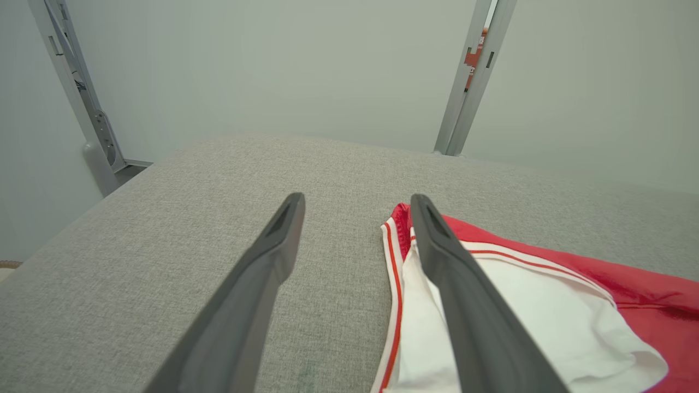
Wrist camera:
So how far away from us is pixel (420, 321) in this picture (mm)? Around 170 mm.
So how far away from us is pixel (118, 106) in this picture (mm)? Around 737 mm.
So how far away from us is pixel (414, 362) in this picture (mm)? Around 151 mm.
